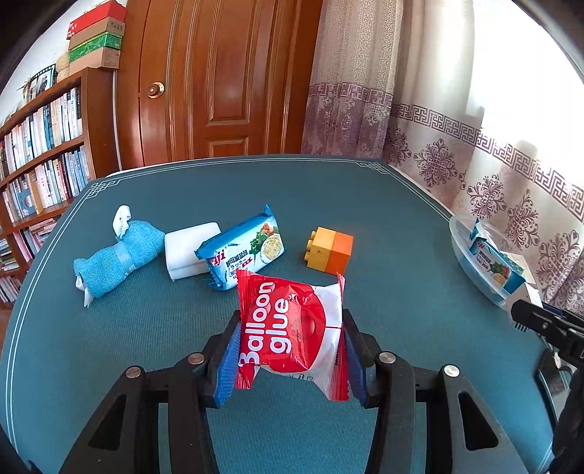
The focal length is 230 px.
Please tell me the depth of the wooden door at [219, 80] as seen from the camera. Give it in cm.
65.0 cm
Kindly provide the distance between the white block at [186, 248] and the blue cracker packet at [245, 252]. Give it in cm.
5.7 cm
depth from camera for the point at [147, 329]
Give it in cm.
15.2 cm
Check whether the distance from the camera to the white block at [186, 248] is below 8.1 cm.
No
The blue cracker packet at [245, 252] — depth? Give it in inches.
7.4 in
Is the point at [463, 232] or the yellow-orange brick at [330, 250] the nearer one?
The yellow-orange brick at [330, 250]
